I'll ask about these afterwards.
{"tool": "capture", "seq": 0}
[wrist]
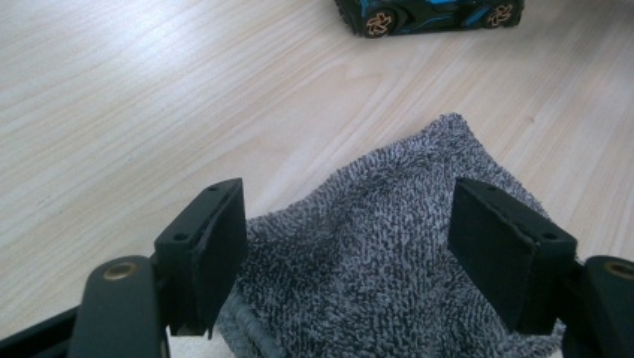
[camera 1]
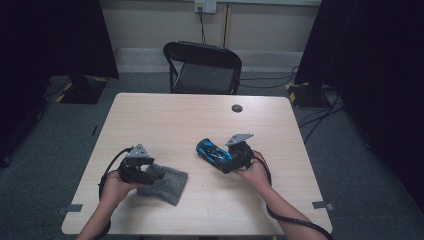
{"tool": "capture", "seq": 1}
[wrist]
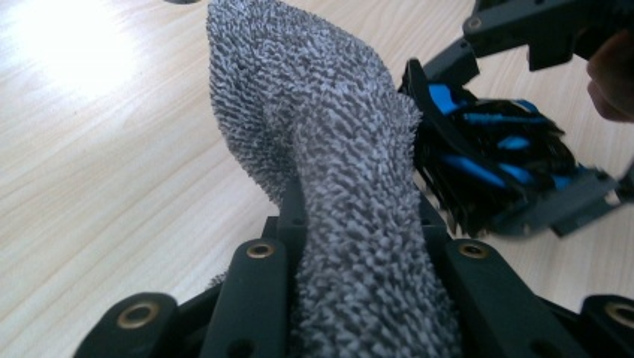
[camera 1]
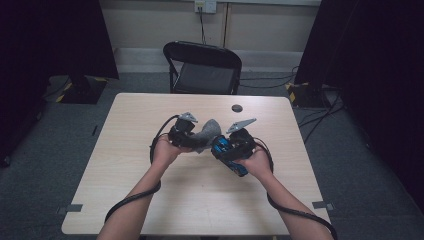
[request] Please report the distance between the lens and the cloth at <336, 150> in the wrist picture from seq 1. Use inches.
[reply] 3 inches
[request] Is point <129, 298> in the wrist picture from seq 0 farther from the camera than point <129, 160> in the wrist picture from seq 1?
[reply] No
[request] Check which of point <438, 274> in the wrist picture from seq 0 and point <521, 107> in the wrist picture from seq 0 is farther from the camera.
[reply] Point <521, 107> in the wrist picture from seq 0
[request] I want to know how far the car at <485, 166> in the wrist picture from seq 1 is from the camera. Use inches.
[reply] 4 inches
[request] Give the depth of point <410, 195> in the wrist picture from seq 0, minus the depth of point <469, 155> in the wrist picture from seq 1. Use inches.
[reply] 1 inch
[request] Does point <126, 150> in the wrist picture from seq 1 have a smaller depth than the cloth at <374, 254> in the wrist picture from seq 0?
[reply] No
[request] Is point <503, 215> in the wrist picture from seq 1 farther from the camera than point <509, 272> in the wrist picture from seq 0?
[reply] Yes
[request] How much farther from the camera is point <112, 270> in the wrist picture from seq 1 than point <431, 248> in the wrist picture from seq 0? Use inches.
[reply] 2 inches
